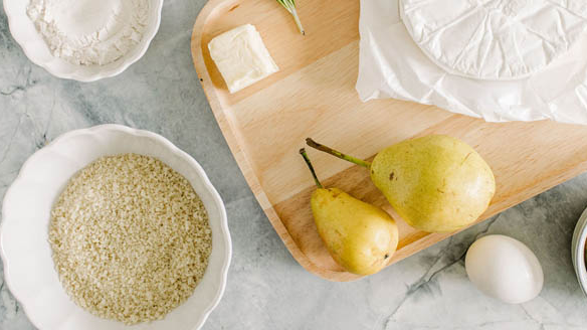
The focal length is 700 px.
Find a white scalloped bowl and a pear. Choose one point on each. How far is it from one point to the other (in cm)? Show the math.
White scalloped bowl: pixel (40, 266), depth ≈ 46.3 cm
Pear: pixel (430, 181), depth ≈ 42.0 cm
Offset in the image plane ≈ 26.0 cm
Depth offset = 46.3 - 42.0 = 4.3 cm
Total distance = sqrt(offset in the image plane^2 + depth offset^2) = sqrt(26.0^2 + 4.3^2) = 26.4 cm
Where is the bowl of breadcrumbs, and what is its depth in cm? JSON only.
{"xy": [115, 241], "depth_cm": 46.7}
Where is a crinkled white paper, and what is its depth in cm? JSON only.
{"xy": [541, 89], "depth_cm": 44.6}
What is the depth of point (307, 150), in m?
0.469
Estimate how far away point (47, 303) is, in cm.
45.9
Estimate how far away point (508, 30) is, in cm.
43.8
